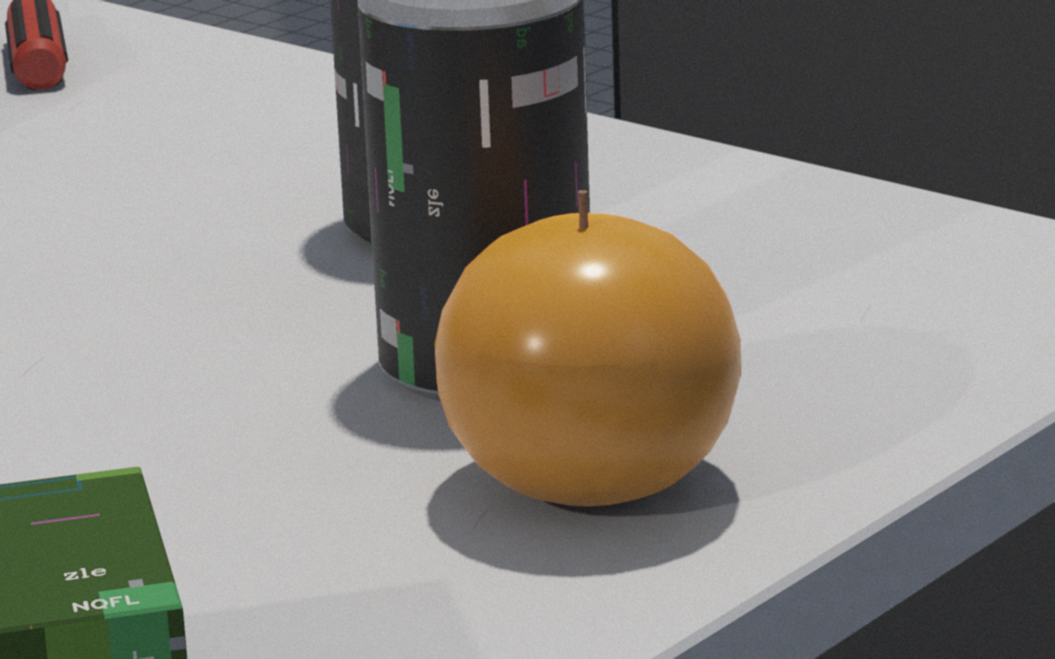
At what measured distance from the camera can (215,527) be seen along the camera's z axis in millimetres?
873

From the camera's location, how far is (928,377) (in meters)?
0.951

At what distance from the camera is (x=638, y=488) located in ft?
2.803

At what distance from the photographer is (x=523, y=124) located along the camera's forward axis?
2.990 feet

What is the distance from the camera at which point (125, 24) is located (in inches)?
52.24

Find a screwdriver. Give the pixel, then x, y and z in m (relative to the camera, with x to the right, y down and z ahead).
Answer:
(35, 43), at (-0.191, -0.112, 1.236)

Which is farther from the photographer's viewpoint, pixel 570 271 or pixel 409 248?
pixel 409 248

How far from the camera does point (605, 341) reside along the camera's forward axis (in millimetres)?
833

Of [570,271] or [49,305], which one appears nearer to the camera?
[570,271]

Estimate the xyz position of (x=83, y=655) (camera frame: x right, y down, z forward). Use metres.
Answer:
(-0.096, 0.071, 0.688)

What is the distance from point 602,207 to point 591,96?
2.902 meters

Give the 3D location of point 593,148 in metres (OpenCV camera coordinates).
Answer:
(0.024, -0.066, 1.158)

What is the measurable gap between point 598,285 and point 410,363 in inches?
4.79

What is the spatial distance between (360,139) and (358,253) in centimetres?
4.1

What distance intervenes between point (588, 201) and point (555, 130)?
3.6cm

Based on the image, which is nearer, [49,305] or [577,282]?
[577,282]

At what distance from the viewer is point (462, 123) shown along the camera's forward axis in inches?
35.74

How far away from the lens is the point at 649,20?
2444mm
